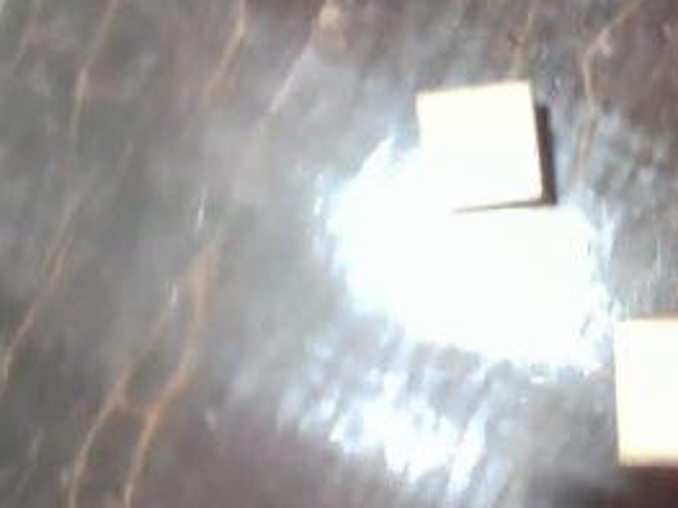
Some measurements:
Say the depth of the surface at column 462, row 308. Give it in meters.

0.332 m

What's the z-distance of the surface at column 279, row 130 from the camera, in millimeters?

346 mm

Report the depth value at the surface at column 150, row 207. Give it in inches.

13.9 in

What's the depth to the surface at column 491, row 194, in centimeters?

30.2 cm

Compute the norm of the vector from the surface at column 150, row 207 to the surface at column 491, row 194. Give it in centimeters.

10.6 cm

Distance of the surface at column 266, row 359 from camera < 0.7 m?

yes

